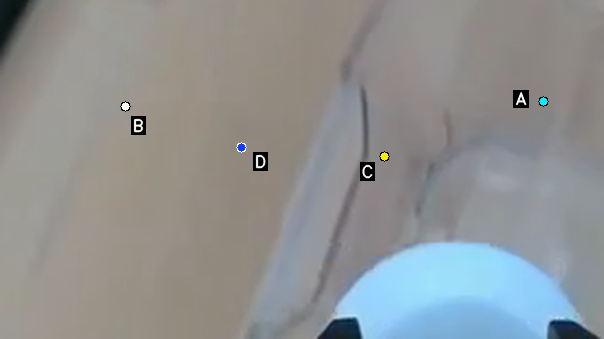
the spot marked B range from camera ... 33.0 cm
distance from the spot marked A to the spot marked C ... 7.1 cm
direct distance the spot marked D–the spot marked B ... 5.9 cm
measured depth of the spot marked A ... 29.0 cm
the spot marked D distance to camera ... 31.0 cm
